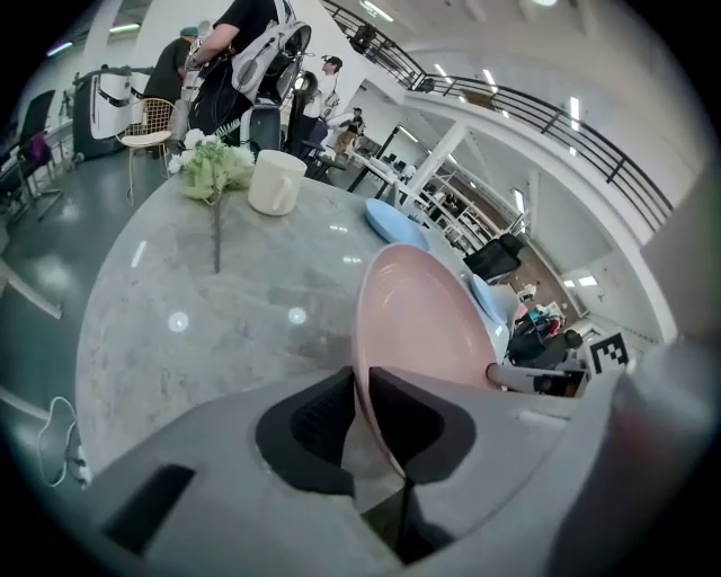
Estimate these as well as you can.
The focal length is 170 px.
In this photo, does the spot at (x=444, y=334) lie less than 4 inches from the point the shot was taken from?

No

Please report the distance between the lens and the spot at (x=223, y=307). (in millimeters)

145 millimeters

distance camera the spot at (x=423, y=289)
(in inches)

6.4 inches

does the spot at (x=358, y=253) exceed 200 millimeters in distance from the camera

Yes

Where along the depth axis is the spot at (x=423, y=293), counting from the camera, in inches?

6.3 inches

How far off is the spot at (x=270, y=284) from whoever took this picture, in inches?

7.5 inches

